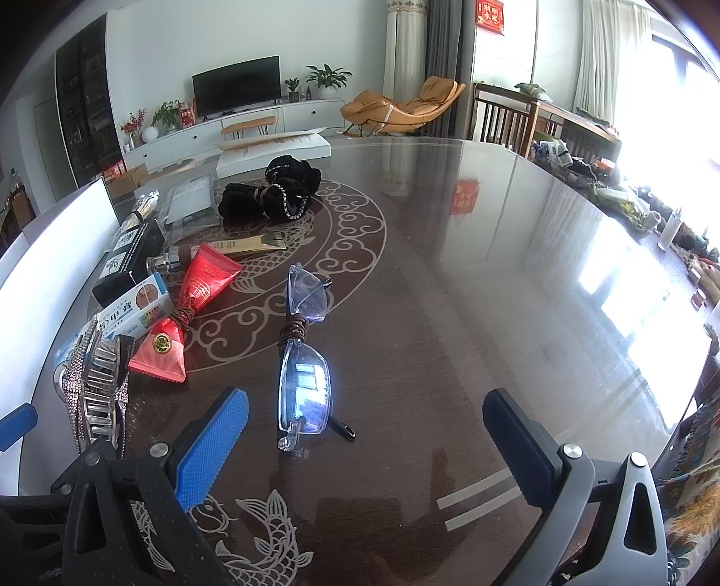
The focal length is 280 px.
The surface at (139,405) lies at roughly 135 mm from the camera.
Relative to the camera, the surface at (536,305) sits at a depth of 202 mm.
The camera is separated from the surface at (287,105) by 2178 mm.
The surface at (194,196) has a depth from the camera of 336 mm.
The surface at (304,97) sits 2288 mm from the camera.
